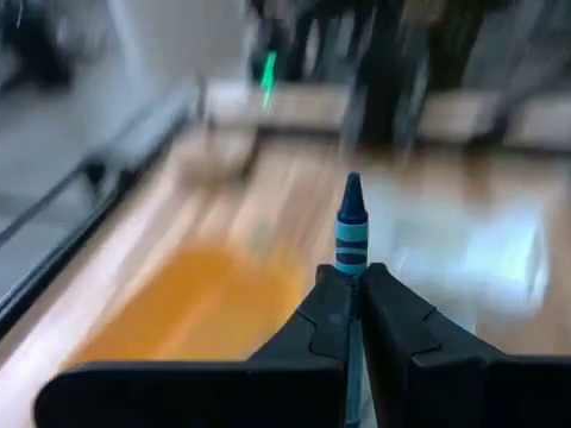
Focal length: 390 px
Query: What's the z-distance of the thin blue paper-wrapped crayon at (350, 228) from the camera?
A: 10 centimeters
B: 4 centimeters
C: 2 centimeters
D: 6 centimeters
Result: A
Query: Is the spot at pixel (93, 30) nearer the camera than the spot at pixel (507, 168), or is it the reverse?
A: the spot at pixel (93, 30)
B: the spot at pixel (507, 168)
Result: B
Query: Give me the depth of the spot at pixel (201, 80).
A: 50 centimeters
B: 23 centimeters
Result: A
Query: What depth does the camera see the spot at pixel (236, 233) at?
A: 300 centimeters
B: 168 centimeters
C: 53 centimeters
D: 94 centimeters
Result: C
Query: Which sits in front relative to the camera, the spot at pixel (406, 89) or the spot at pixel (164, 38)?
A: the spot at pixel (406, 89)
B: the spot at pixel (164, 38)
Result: B
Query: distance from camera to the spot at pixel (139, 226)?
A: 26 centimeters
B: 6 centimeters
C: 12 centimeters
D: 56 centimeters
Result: D
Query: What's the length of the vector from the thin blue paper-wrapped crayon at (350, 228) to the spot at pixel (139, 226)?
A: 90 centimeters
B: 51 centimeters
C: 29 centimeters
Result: B
